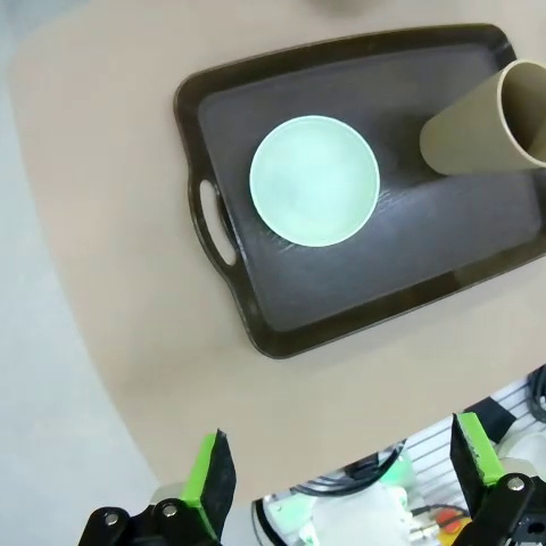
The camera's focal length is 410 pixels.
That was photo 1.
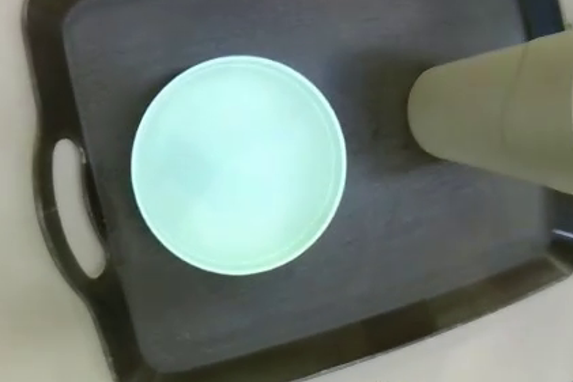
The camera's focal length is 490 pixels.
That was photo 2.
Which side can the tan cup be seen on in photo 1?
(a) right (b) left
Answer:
a
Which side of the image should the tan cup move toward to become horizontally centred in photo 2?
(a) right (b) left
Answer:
b
